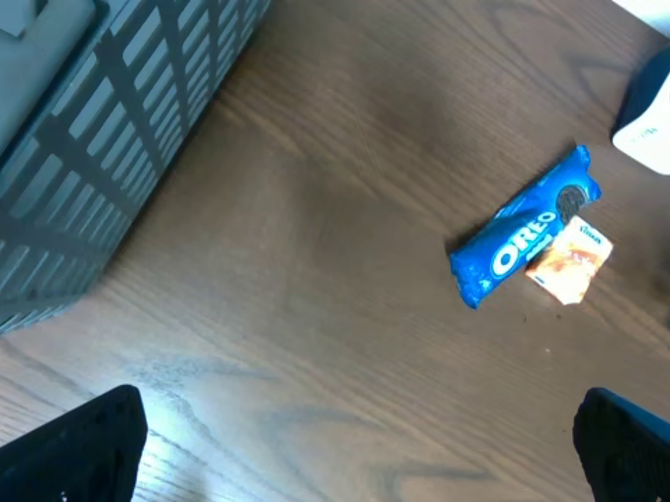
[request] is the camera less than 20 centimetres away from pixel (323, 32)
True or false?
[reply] false
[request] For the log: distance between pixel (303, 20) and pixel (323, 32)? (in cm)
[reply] Around 2.1 centimetres.
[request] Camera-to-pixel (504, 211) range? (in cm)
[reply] Estimated at 43.0 centimetres.
